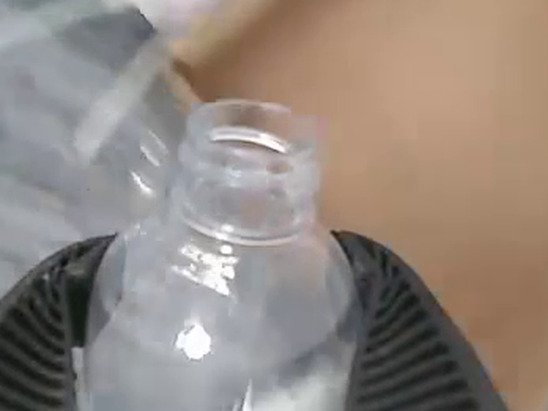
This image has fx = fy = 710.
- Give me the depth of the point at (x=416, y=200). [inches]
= 11.1
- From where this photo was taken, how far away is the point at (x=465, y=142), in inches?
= 11.3
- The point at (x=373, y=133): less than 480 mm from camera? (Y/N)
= Y
